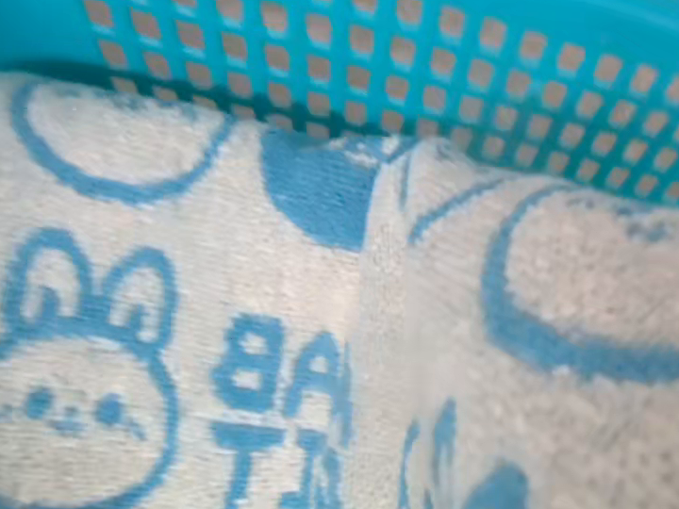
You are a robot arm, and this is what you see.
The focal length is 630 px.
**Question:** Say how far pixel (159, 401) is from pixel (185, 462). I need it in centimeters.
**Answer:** Approx. 1.6 cm

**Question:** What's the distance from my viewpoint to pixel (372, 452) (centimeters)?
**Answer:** Approx. 15.7 cm

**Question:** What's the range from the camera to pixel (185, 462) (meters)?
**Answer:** Approx. 0.176 m

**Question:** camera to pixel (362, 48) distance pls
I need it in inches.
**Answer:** Approx. 7.1 in

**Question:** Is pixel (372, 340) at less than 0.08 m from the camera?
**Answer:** No

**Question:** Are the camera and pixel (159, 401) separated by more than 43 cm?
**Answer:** No

